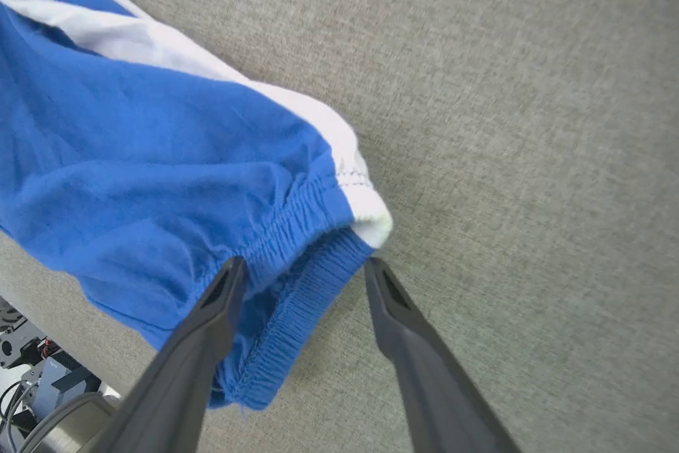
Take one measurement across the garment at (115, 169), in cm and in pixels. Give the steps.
Real size ~ 13.3 cm
Edges: (39, 260), (213, 54)
Size in pixels = sqrt((213 - 39)**2 + (260 - 54)**2) = 270 px
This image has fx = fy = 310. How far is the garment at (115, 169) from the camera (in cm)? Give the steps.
Distance = focal length * real size / size in pixels = 310 * 13.3 / 270 = 15.3 cm
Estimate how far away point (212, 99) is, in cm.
12.9
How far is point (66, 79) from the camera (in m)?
0.148
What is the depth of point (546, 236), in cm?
11.8
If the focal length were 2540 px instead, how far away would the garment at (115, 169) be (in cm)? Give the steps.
Distance = focal length * real size / size in pixels = 2540 * 13.3 / 270 = 125.1 cm
